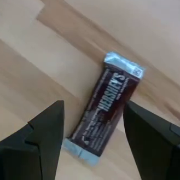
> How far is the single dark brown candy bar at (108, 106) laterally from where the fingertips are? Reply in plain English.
Roughly 1.1cm to the right for the single dark brown candy bar at (108, 106).
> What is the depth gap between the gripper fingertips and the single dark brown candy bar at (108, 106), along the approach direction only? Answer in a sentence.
The single dark brown candy bar at (108, 106) is 2.8cm ahead.
